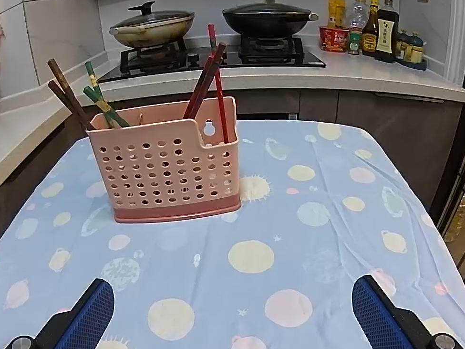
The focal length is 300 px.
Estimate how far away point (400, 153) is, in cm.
91.8
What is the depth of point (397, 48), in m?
0.96
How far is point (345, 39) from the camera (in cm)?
104.3
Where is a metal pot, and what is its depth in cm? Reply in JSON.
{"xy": [149, 30], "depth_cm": 84.2}
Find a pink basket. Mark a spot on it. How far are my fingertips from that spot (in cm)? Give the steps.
Where the fingertips would meet: pixel (236, 280), depth ≈ 12.9 cm
Pink basket: pixel (164, 170), depth ≈ 35.6 cm
Ahead = object depth − fingertip depth = 35.6 − 12.9 = 22.7 cm
Right of the fingertips ≈ -8.6 cm
Down from the fingertips ≈ -7.2 cm
Total distance = √(ahead² + right² + down²) = √(22.7² + (-8.6)² + (-7.2)²) = 25.3 cm
